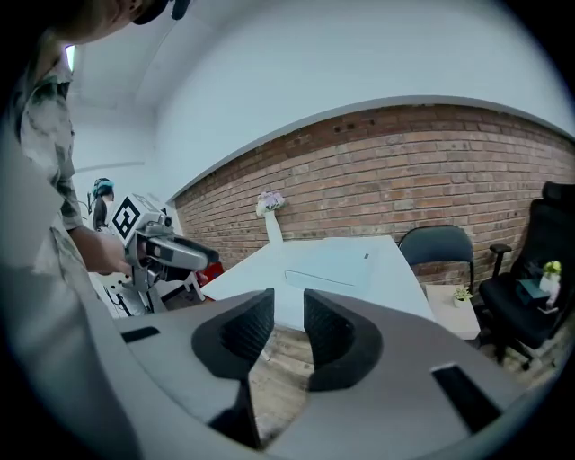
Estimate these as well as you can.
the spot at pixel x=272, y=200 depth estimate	83.4 centimetres
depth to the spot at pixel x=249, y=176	100.7 centimetres
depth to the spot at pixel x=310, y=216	85.9 centimetres
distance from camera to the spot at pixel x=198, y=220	154.2 centimetres
